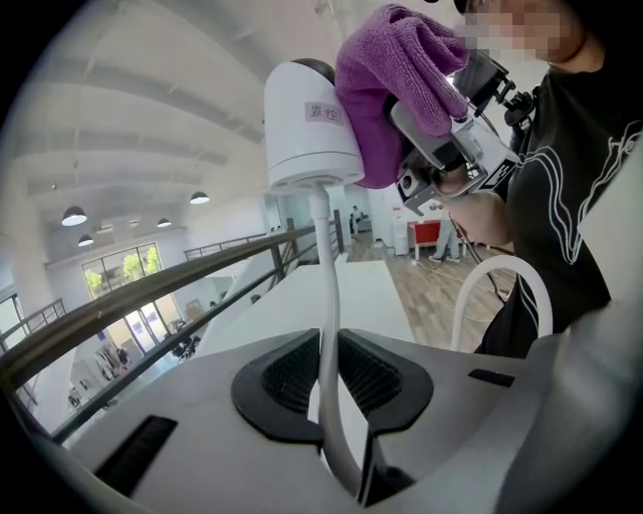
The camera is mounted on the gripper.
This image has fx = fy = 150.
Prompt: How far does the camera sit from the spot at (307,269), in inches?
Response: Looks like 43.4 inches.

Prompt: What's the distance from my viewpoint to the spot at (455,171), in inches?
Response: Close to 5.0 inches.

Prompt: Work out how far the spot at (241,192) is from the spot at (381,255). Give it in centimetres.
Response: I'd say 503.2 centimetres.

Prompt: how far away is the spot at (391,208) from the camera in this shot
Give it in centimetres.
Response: Its depth is about 378.5 centimetres.

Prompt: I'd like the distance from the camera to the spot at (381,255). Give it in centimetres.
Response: About 398.0 centimetres.

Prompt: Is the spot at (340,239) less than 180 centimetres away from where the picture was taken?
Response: no

